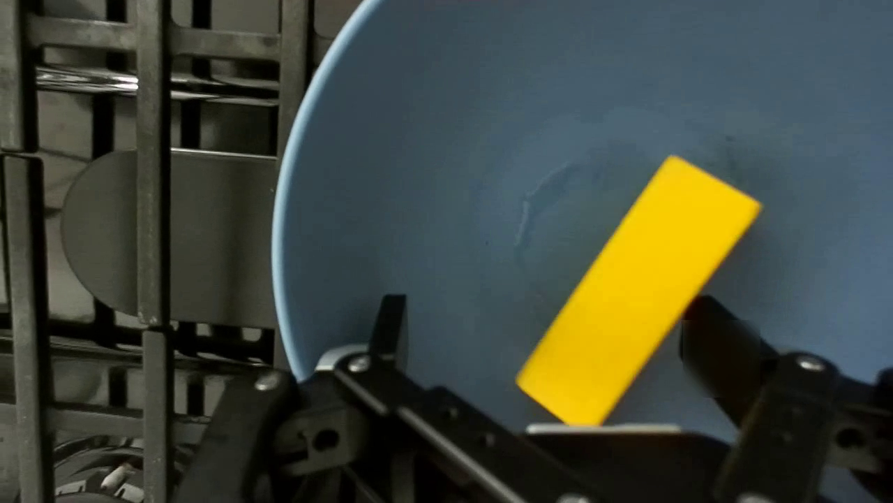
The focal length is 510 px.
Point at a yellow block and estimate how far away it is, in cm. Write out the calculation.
Position in the image: (689, 217)
Opposite edges: (546, 408), (717, 179)
Size in the image = √((717 - 546)² + (408 - 179)²) = 286 px
True size ≈ 8.8 cm
Depth = focal length · true size / size in the image = 510 · 8.8 / 286 = 15.7 cm
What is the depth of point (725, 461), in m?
0.08
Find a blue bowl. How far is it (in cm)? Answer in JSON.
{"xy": [497, 114], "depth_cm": 17.0}
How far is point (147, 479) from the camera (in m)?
0.20
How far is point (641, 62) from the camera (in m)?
0.17
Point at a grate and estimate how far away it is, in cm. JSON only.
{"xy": [159, 40], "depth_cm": 17.7}
